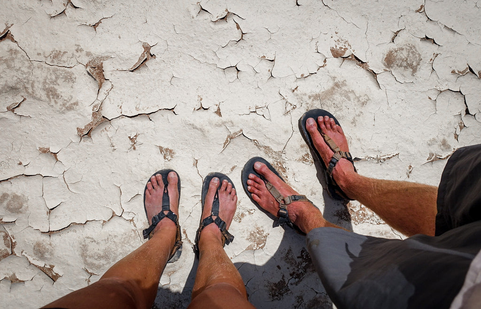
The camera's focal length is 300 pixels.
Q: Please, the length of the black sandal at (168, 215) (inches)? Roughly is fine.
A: 10 inches.
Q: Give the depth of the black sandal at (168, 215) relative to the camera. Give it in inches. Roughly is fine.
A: 32 inches.
